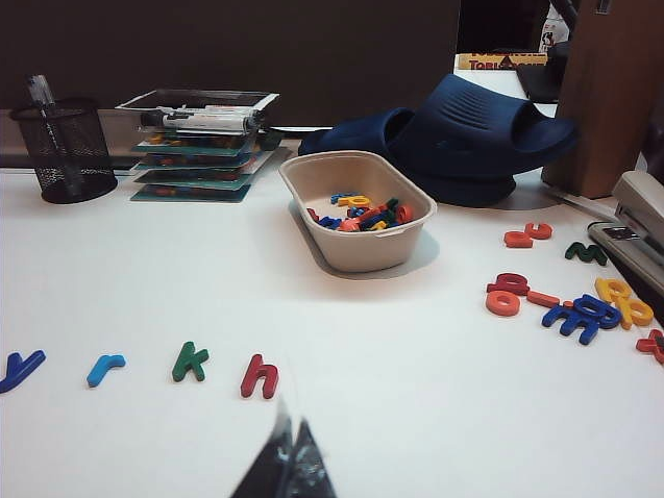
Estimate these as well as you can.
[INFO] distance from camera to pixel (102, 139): 56 centimetres.
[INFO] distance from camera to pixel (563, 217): 48 centimetres.
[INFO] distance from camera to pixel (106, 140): 71 centimetres.
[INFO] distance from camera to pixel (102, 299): 39 centimetres.
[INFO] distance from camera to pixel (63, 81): 69 centimetres.
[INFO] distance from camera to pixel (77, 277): 41 centimetres.
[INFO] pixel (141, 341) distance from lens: 34 centimetres.
